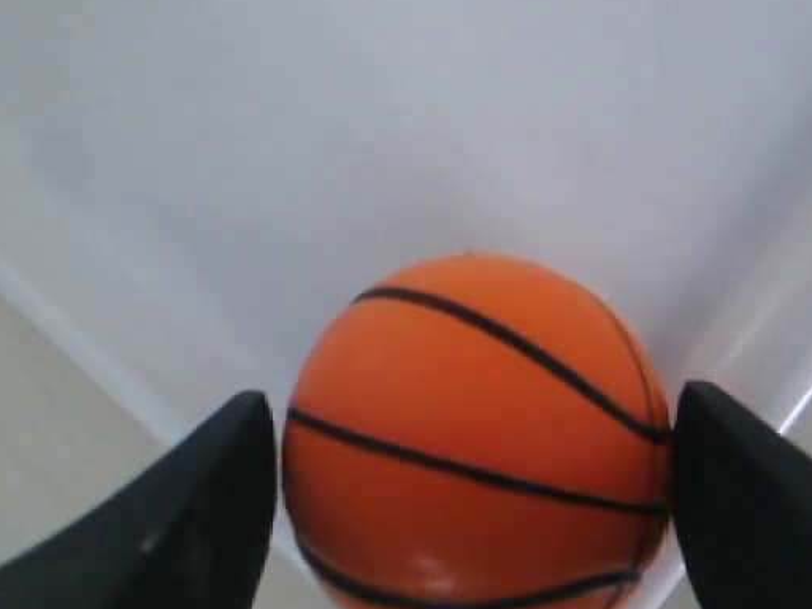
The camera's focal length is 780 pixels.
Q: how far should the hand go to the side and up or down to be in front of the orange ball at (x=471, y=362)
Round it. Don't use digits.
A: left zero centimetres, up two centimetres
